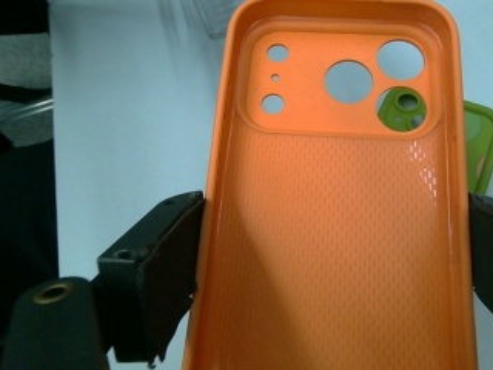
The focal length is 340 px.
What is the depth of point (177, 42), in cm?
27.3
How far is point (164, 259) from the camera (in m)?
0.07
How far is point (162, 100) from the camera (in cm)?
25.0
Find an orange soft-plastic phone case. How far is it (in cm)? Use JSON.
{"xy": [333, 272], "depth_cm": 8.7}
